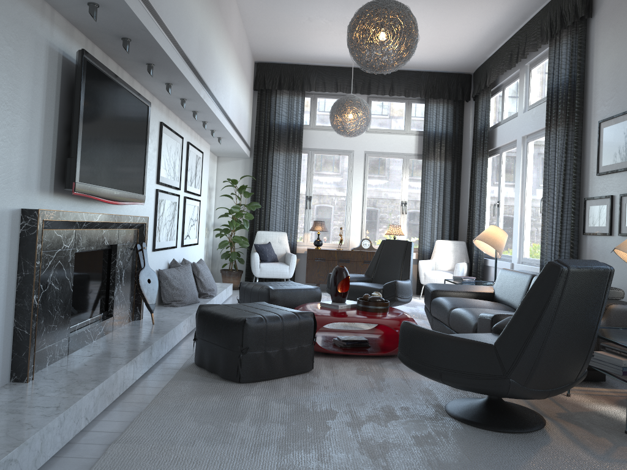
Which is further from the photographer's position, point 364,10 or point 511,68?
point 511,68

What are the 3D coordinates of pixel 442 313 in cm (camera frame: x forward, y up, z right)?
(440, -81, 105)

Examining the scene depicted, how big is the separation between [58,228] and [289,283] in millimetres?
2617

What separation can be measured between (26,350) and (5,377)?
133 mm

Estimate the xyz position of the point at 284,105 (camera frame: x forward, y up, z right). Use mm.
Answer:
(7951, 1579, -426)

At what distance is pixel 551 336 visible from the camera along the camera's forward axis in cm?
229

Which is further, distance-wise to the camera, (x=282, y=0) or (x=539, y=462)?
(x=282, y=0)

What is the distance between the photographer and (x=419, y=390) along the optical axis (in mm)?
3052

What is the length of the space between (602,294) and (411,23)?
2.32 m

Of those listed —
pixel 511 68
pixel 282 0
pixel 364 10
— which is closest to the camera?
pixel 364 10

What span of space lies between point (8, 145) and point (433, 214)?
6.42 metres

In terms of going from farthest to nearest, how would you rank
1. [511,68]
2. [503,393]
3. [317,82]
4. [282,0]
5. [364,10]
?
[317,82] > [511,68] > [282,0] > [364,10] > [503,393]

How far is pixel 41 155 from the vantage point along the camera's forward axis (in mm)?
2566

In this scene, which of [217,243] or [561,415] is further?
[217,243]

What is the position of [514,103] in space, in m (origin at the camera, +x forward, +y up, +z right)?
(6.78, 1.38, 2.50)

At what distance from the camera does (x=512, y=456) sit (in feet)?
7.30

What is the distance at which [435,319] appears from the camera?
473 cm

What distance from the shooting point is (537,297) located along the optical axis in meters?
2.27

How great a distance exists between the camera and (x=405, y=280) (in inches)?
208

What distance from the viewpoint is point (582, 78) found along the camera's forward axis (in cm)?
486

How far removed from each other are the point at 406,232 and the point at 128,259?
5.05 m

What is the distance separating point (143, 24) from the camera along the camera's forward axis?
9.07 feet

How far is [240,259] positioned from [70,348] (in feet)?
15.0
